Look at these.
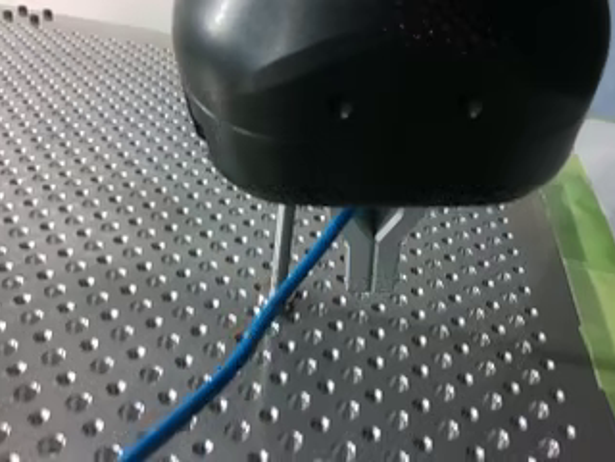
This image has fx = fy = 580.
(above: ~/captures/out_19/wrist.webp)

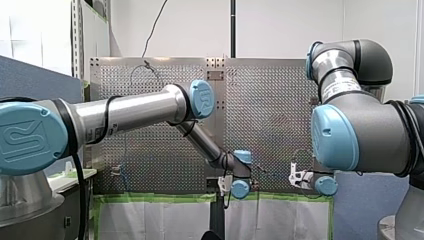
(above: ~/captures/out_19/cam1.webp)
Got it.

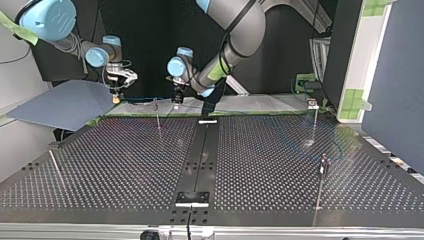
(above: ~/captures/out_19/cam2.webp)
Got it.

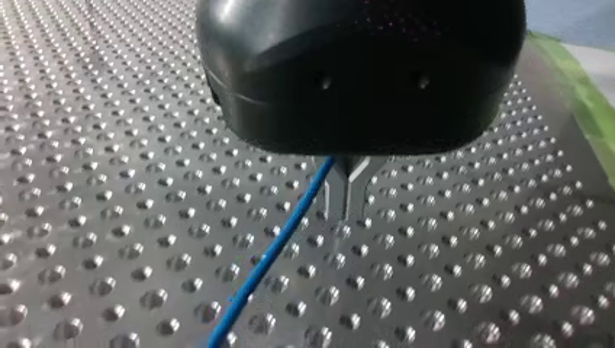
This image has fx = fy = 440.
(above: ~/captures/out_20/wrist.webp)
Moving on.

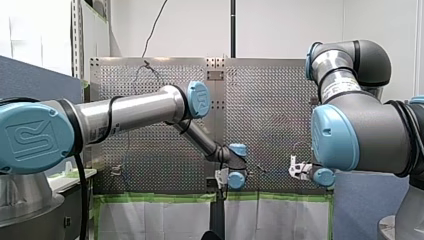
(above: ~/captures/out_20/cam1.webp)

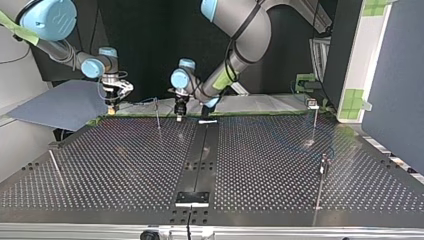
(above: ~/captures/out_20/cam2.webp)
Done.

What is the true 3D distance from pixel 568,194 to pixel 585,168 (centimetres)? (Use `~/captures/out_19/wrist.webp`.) Best guess: 7.4 centimetres.
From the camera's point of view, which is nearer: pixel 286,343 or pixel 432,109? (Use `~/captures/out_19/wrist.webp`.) Pixel 432,109 is in front.
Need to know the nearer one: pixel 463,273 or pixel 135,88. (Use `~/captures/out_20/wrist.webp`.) Pixel 463,273 sits closer.
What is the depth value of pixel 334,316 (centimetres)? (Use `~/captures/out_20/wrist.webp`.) Around 16.0 centimetres.
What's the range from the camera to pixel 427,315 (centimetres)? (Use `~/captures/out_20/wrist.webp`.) That's 16.6 centimetres.
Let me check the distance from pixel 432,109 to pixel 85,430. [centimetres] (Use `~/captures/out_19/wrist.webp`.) 18.4 centimetres or so.
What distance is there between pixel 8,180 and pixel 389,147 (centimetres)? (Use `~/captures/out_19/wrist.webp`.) About 33.2 centimetres apart.
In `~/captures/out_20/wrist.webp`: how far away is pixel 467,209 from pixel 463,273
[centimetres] It's about 5.3 centimetres.
